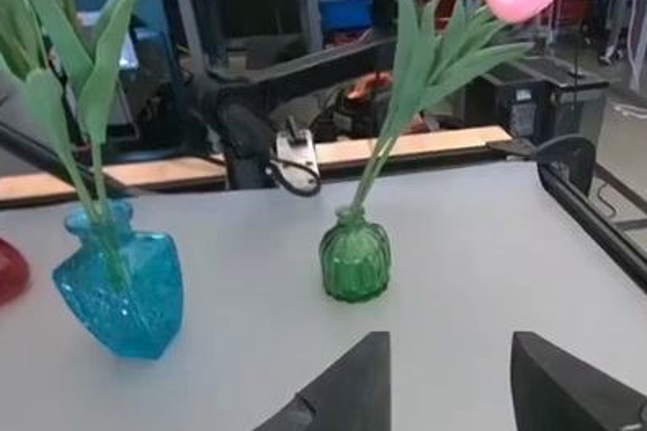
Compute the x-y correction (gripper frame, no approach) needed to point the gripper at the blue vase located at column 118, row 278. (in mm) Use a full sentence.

Aligning the claw with the blue vase located at column 118, row 278 in the tool frame takes 216 millimetres left and 88 millimetres down.

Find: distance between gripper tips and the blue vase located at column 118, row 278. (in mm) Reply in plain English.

Distance from the fingertips to the blue vase located at column 118, row 278: 344 millimetres.

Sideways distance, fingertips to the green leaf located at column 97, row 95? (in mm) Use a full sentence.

Measured sideways from the fingers, the position of the green leaf located at column 97, row 95 is 180 millimetres left.

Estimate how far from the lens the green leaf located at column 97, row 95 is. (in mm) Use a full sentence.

The distance from the camera to the green leaf located at column 97, row 95 is 289 millimetres.

